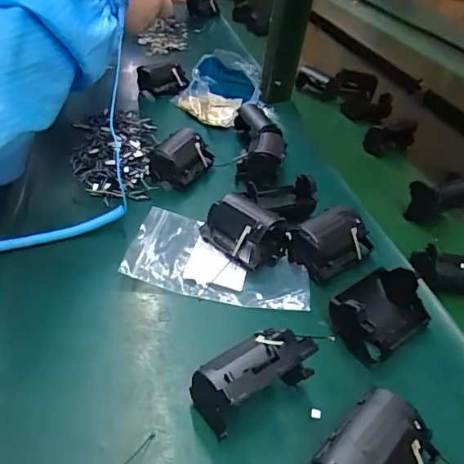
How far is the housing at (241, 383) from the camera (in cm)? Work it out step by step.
Endpoints: (202, 417), (313, 338)
True size: about 8.5 cm
Size in the image = sqrt((313 - 202)^2 + (417 - 338)^2) = 136 px
Focal length: about 450 px
Depth = focal length * true size / size in the image = 450 * 8.5 / 136 = 28.1 cm
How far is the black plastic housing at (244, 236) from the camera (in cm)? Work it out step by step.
Endpoints: (208, 210), (285, 254)
True size: about 7.9 cm
Size in the image = sqrt((285 - 208)^2 + (254 - 210)^2) = 89 px
Depth = focal length * true size / size in the image = 450 * 7.9 / 89 = 39.9 cm
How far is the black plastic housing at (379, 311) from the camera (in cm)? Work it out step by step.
Endpoints: (333, 332), (417, 279)
True size: about 7.5 cm
Size in the image = sqrt((417 - 333)^2 + (332 - 279)^2) = 99 px
Depth = focal length * true size / size in the image = 450 * 7.5 / 99 = 34.1 cm
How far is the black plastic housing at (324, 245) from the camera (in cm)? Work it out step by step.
Endpoints: (289, 260), (362, 218)
True size: about 7.4 cm
Size in the image = sqrt((362 - 289)^2 + (260 - 218)^2) = 84 px
Depth = focal length * true size / size in the image = 450 * 7.4 / 84 = 39.6 cm
